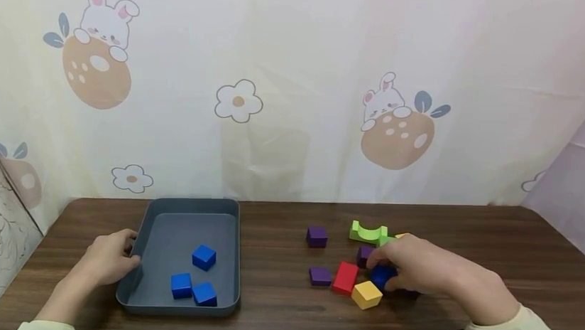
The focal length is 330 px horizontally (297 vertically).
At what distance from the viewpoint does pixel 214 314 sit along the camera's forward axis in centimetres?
47.4

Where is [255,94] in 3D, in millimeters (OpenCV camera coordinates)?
(-67, -137, 596)

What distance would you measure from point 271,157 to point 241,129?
0.287 ft

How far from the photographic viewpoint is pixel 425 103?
0.639 metres

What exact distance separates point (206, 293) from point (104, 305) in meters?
0.165

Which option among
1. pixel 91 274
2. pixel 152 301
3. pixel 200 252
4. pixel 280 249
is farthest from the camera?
pixel 280 249

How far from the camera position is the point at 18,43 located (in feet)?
1.542

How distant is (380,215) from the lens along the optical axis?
0.708m

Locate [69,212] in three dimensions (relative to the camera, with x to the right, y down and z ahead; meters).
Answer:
(-0.480, 0.112, 0.634)

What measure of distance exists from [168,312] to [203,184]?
1.009 ft

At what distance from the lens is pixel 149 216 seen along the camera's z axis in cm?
62.9

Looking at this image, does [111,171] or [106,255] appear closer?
[106,255]

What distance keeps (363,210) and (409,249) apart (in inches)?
10.57

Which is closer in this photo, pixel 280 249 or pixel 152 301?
pixel 152 301

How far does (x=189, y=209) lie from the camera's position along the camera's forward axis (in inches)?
26.06

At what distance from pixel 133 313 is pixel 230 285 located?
15.9 centimetres

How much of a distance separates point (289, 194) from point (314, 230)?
0.380ft

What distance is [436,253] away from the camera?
447 mm

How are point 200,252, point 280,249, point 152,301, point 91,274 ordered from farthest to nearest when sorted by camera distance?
point 280,249 > point 200,252 > point 152,301 > point 91,274

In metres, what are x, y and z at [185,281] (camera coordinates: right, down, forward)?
(-0.166, 0.204, 0.487)

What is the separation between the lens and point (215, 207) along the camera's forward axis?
67.0 cm

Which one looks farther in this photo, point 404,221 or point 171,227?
point 404,221

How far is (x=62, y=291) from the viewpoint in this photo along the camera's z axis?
358 mm
